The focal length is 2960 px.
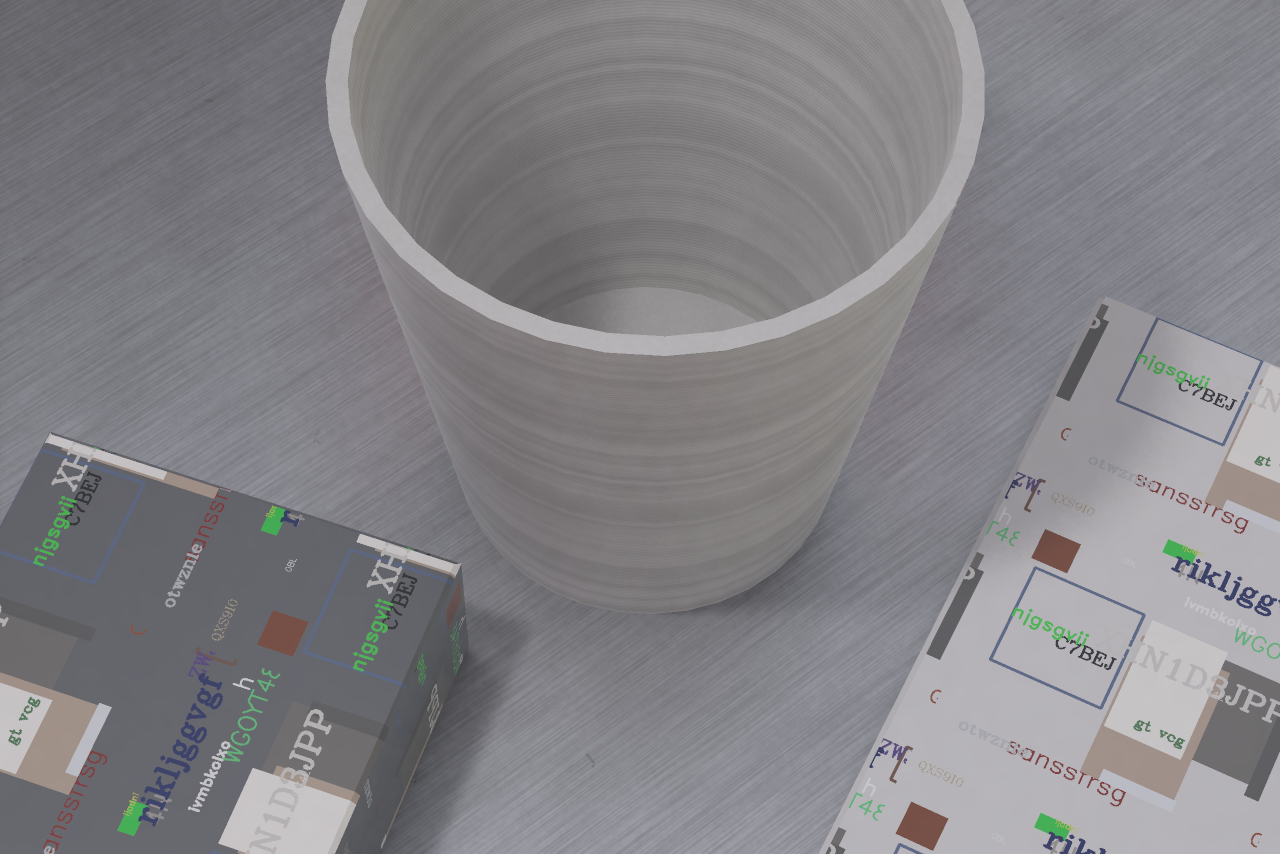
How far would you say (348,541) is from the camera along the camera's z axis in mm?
447

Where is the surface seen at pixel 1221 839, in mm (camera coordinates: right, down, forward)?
(87, 61, 442)

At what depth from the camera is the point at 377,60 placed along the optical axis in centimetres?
41.7

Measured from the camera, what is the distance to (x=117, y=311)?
19.75 inches

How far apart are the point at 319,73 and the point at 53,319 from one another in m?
0.067

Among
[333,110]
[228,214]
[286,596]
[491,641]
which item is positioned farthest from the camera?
[228,214]

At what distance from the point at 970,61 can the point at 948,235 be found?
0.108 m

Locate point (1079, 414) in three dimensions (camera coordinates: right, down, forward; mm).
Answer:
(71, -2, 479)

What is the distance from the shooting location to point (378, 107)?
42.0 cm

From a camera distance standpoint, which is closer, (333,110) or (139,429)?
(333,110)

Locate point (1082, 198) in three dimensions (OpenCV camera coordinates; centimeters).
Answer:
(7.7, -4.0, 51.6)

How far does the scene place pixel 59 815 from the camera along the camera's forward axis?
1.389 feet

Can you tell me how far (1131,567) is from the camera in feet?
1.525

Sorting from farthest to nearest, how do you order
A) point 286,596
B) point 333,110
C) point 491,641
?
1. point 491,641
2. point 286,596
3. point 333,110

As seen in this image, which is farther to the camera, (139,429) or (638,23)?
(139,429)

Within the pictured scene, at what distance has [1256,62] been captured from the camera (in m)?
0.531

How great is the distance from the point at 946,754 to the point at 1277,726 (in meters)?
0.051

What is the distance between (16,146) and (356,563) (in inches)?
4.79

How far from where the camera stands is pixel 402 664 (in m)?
0.436

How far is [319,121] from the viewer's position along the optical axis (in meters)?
0.522

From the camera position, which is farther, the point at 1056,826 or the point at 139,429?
the point at 139,429

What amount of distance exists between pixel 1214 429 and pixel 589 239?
10.6 cm

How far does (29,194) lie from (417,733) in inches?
5.07
